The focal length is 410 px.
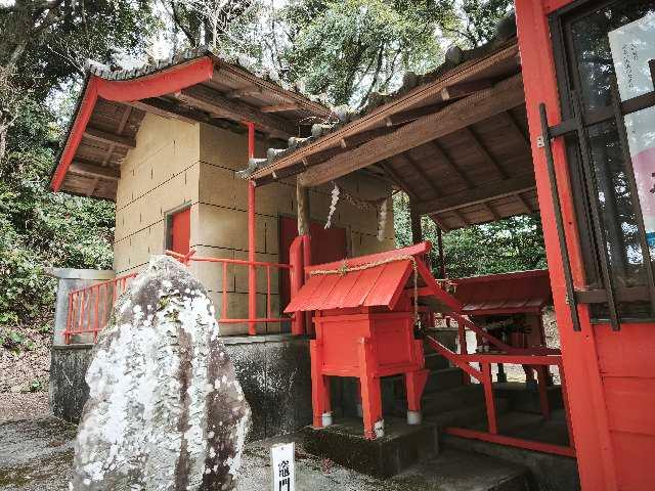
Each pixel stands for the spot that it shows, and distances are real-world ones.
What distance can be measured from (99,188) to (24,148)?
6577 millimetres

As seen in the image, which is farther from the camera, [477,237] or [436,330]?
[477,237]

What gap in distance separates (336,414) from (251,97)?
15.7ft

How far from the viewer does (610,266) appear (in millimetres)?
2488

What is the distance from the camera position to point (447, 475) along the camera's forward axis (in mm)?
3982

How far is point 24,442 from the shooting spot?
5.91 metres

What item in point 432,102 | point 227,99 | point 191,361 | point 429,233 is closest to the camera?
point 191,361

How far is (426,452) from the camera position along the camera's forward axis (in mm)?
4395

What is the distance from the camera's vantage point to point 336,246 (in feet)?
27.0

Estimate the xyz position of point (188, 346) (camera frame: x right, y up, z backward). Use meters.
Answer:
(-0.81, -0.59, -2.39)

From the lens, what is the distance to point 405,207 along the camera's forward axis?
61.5 ft

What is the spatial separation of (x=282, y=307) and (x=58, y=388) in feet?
15.1

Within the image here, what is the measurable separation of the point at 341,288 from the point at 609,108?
294 centimetres

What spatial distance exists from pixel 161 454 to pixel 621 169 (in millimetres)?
3114

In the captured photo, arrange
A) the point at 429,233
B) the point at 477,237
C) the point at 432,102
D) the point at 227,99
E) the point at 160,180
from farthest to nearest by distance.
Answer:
the point at 429,233, the point at 477,237, the point at 160,180, the point at 227,99, the point at 432,102

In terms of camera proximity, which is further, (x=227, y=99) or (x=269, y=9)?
(x=269, y=9)

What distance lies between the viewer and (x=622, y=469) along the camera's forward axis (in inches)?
95.7

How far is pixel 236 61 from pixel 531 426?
231 inches

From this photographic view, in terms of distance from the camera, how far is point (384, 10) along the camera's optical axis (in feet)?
51.1

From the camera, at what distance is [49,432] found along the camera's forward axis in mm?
6477

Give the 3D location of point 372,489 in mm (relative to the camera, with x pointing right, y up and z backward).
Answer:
(405, -2220, -3729)

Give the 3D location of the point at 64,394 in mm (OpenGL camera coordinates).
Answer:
(-4788, -2716, -7477)

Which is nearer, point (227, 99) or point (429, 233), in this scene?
point (227, 99)
